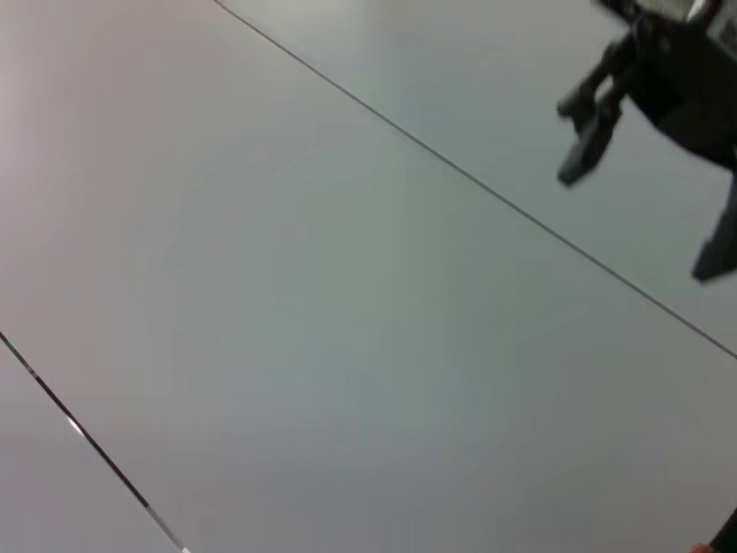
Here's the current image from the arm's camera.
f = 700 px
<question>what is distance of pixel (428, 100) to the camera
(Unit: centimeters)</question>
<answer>Approx. 72.5 centimeters</answer>
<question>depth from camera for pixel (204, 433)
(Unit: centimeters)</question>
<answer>Approx. 54.7 centimeters</answer>
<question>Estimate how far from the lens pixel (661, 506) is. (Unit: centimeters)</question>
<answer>Approx. 50.3 centimeters</answer>
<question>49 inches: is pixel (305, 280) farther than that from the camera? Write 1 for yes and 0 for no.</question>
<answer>0</answer>
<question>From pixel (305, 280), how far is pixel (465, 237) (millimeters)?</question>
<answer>Approx. 149 millimeters</answer>
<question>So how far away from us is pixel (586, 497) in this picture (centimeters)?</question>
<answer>Approx. 50.8 centimeters</answer>
